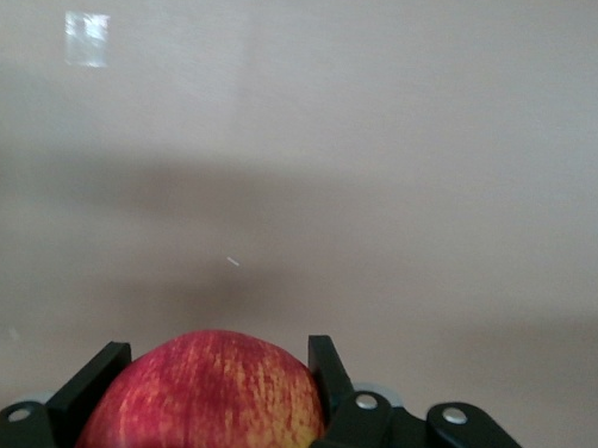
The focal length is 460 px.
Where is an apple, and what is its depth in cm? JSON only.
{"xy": [222, 397], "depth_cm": 11.2}
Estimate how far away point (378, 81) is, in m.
0.283
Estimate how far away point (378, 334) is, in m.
0.315
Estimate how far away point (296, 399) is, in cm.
11.4
